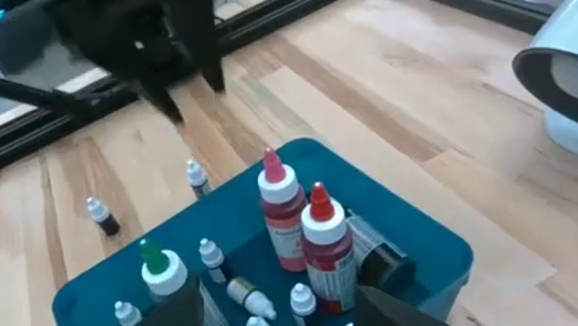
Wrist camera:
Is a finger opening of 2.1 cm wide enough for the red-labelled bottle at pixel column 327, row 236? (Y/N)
N
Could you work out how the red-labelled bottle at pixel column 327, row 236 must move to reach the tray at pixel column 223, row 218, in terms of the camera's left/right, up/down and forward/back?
Left 6.8 cm, up 1.3 cm, forward 9.4 cm
